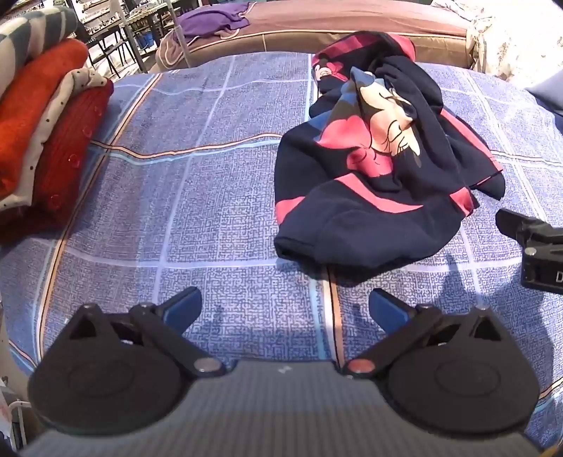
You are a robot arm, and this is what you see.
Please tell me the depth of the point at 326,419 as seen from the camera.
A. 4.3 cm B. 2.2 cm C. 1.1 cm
A.
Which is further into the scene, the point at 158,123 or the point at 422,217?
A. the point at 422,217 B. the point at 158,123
B.
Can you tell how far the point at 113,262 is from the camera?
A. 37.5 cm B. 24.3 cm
B.
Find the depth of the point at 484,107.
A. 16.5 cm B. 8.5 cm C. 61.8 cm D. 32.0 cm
D.
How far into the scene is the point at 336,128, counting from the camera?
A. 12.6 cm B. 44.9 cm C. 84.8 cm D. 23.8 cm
D.
